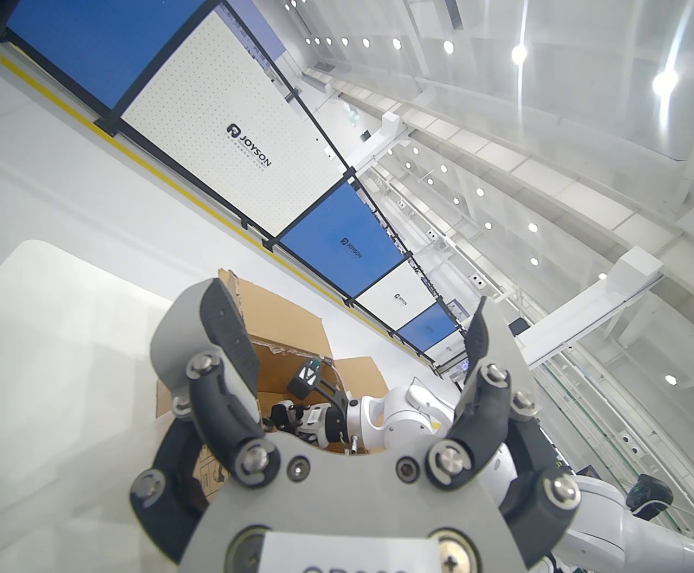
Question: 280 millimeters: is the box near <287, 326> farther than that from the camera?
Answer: yes

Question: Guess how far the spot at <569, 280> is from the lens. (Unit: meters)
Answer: roughly 7.555 meters

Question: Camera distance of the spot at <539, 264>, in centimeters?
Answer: roughly 807.5 centimeters

